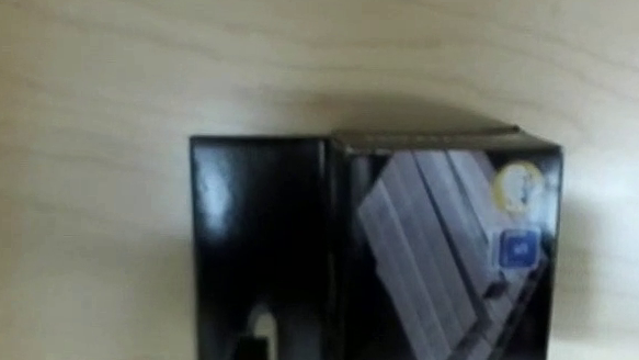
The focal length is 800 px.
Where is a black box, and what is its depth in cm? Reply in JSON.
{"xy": [377, 234], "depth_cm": 14.7}
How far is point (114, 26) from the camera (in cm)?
16.5
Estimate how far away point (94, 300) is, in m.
0.18
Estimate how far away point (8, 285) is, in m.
0.18
